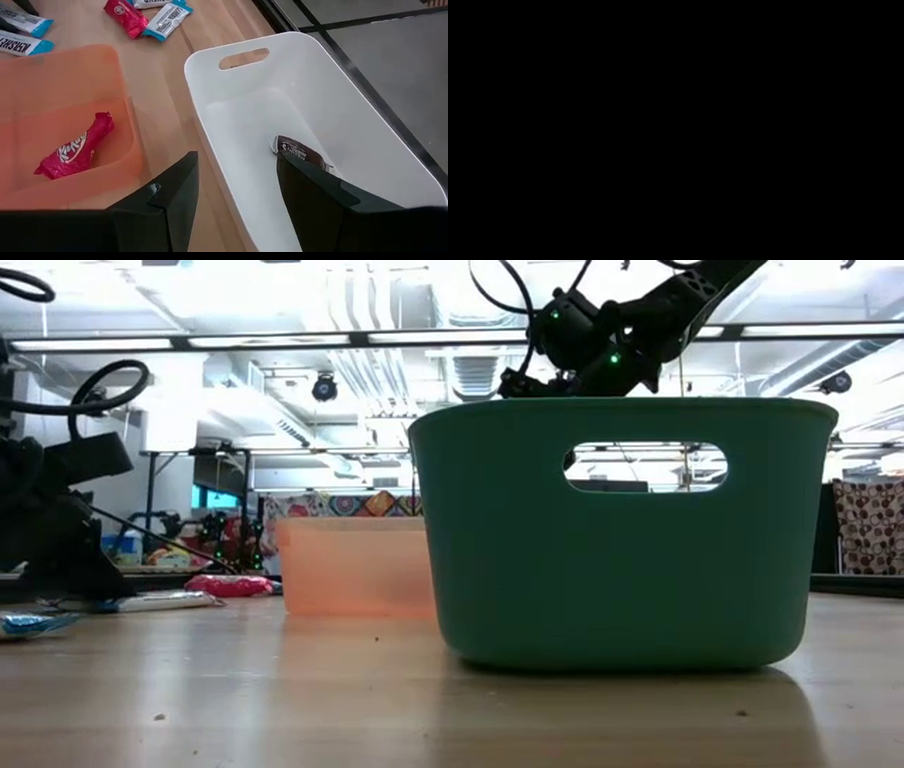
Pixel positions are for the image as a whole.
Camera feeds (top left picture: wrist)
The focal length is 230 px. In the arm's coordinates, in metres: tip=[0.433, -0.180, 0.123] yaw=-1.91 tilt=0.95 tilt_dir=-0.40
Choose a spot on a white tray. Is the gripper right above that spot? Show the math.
White tray: pixel (350, 140)
Going straight down, the gripper lands at: (230, 202)
Error right in the picture ~ 0.119 m
Error up in the picture ~ 0.063 m
Picture right, in the arm's axes = (cos(yaw), sin(yaw)) = (cos(-1.91), sin(-1.91)) = (-0.333, -0.943)
Picture up, in the arm's axes = (-sin(yaw), cos(yaw)) = (0.943, -0.333)
Move = error right * picture right + error up * picture up = 0.119 * (-0.333, -0.943) + 0.063 * (0.943, -0.333) = (0.020, -0.133) m
Target = tip + move = (0.433, -0.180) + (0.020, -0.133) = (0.453, -0.313) m
Distance to move = sqrt(0.020**2 + (-0.133)**2) = 0.134 m
Lined up (within 0.02 m)? 0.134 >= 0.02, so no
